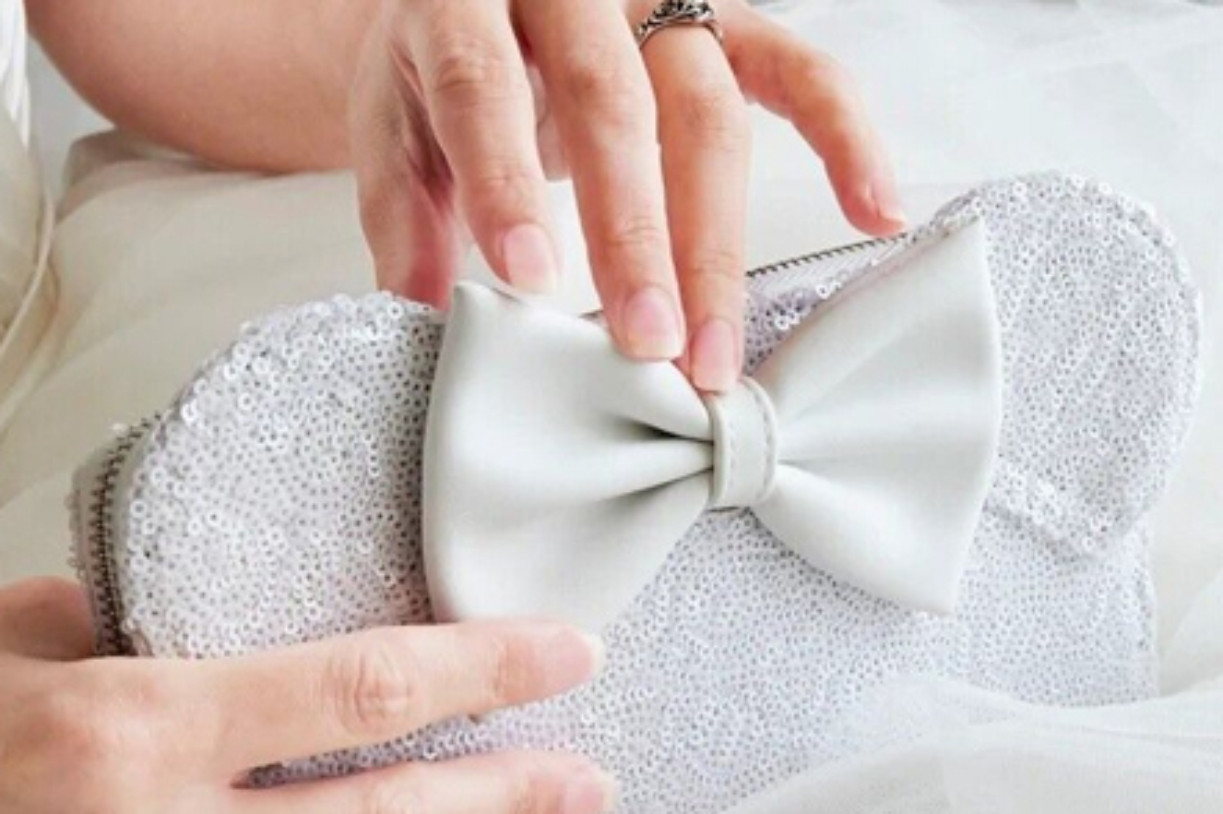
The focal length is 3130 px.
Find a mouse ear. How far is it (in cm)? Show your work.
Pixel: (1086, 355)
Endpoints: (1072, 178), (1099, 552)
Size in pixels = √((1099 - 1072)² + (552 - 178)²) = 375 px
True size ≈ 7.2 cm
Depth = focal length × true size / size in pixels = 3130 × 7.2 / 375 = 60.1 cm
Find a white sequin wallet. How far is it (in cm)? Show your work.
Pixel: (687, 508)
Endpoints: (81, 566), (1177, 441)
Size in pixels = √((1177 - 81)² + (566 - 441)²) = 1103 px
True size ≈ 19.9 cm
Depth = focal length × true size / size in pixels = 3130 × 19.9 / 1103 = 56.5 cm
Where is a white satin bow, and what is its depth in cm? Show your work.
Pixel: (670, 452)
Endpoints: (427, 491), (997, 402)
Size in pixels = √((997 - 427)² + (491 - 402)²) = 577 px
True size ≈ 10.1 cm
Depth = focal length × true size / size in pixels = 3130 × 10.1 / 577 = 54.8 cm
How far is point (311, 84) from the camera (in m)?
0.777
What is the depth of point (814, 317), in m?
0.563
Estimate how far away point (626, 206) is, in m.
0.544
